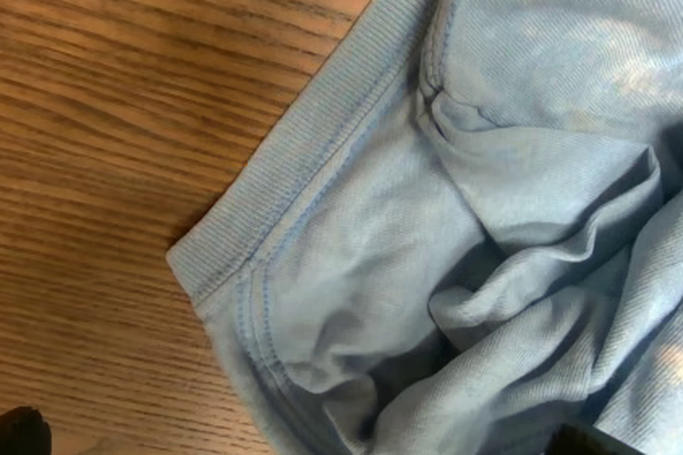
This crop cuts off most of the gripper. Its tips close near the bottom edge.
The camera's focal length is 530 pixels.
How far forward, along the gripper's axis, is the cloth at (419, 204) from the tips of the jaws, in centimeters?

Counting only the direction the gripper points, the cloth at (419, 204) is ahead of the jaw tips by 7.4 centimeters.

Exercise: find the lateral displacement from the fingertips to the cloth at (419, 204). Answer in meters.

The lateral offset of the cloth at (419, 204) from the gripper fingertips is 0.035 meters to the right.

